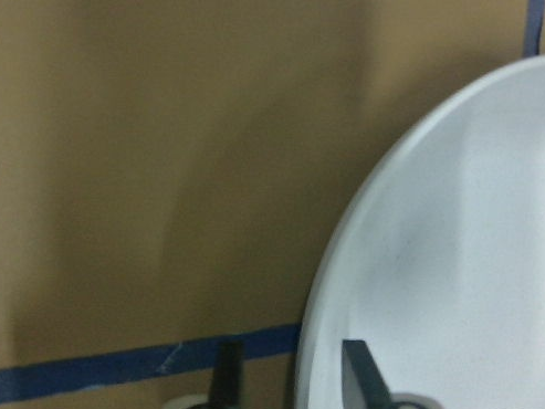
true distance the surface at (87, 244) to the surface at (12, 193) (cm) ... 2.3
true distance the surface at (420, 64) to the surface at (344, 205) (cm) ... 5.5
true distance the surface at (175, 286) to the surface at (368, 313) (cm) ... 7.0
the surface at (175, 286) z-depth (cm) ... 15.2
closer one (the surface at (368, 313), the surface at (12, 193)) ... surface at (12, 193)
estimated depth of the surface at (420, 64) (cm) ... 17.7
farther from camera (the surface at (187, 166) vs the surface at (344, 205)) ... surface at (344, 205)
